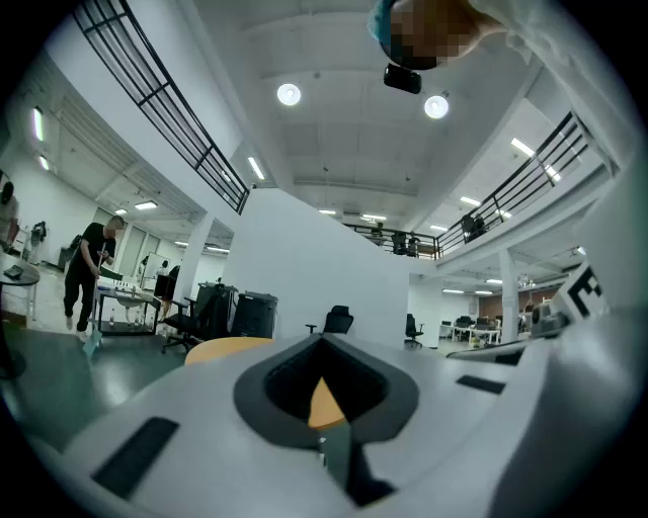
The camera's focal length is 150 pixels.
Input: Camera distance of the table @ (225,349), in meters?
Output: 0.655 m, roughly.
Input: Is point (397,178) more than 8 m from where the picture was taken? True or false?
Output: false
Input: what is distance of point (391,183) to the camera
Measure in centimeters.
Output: 572.8 cm or so.
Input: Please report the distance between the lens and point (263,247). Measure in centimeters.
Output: The depth is 303.3 cm.
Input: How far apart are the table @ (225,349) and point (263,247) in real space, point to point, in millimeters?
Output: 2589 mm or so.
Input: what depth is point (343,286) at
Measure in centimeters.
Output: Close to 274.9 cm.
